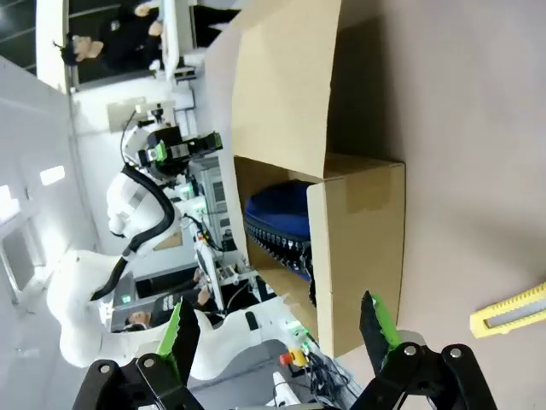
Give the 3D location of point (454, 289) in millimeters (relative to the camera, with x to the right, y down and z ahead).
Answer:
(154, 65, 228)

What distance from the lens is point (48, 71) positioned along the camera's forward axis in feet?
13.447

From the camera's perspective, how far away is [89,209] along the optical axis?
195.54 inches

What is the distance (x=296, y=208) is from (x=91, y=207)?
5733 millimetres

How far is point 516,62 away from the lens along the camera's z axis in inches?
5.16

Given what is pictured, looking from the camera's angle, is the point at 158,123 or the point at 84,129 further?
the point at 84,129

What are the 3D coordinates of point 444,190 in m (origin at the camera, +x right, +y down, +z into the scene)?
(0.136, -0.018, 0.221)

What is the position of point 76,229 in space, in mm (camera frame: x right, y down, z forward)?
(-3041, 259, 4140)

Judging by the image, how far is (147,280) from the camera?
551.3 cm

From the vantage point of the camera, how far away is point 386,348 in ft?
0.373

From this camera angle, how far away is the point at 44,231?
9.566ft

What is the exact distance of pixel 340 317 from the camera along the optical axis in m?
0.269

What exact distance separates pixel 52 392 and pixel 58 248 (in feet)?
6.239

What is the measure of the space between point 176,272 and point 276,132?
5907 millimetres

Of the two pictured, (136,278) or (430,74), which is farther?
(136,278)

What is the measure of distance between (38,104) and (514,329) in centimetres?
465.1

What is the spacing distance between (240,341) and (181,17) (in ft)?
4.699

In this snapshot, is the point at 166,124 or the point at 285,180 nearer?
the point at 285,180

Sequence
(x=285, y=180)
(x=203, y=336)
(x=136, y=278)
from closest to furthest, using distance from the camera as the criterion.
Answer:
(x=285, y=180) < (x=203, y=336) < (x=136, y=278)

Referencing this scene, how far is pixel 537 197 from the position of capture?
14.3 centimetres

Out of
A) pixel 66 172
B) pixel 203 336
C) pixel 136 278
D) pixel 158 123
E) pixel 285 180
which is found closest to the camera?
pixel 285 180

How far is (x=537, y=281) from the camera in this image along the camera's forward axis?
0.491 feet

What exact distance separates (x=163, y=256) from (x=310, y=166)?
5845mm
